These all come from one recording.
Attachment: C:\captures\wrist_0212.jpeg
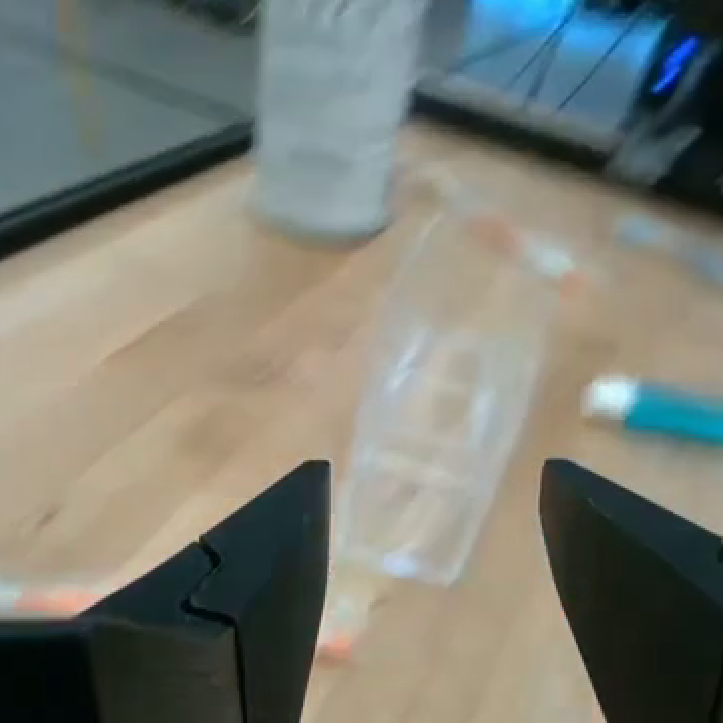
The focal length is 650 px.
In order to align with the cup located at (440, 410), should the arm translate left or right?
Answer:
right
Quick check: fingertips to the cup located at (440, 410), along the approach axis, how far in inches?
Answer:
8.9
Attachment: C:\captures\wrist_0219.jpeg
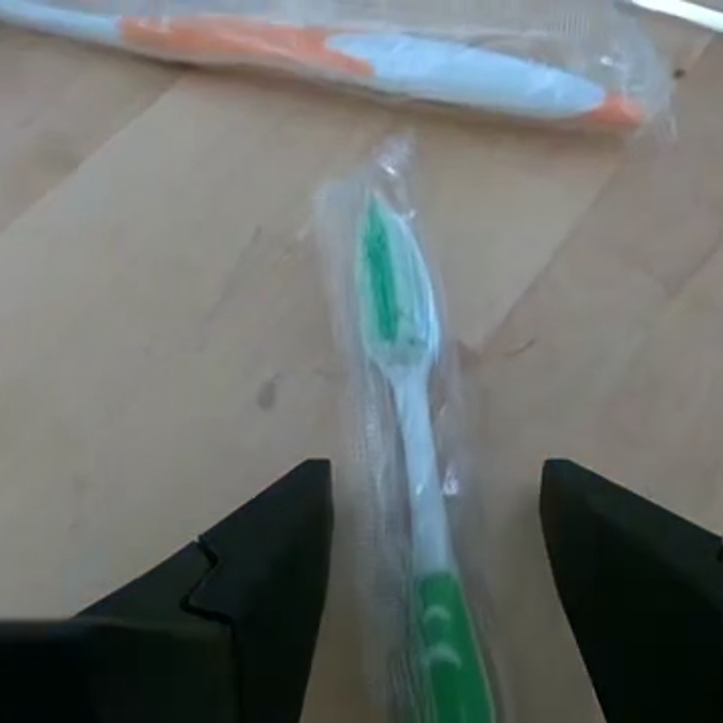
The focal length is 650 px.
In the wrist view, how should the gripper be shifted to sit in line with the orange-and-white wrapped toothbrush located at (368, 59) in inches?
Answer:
0.4 to the left / 2.7 up
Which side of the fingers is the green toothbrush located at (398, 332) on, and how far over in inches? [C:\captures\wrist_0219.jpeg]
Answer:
0.2 to the left
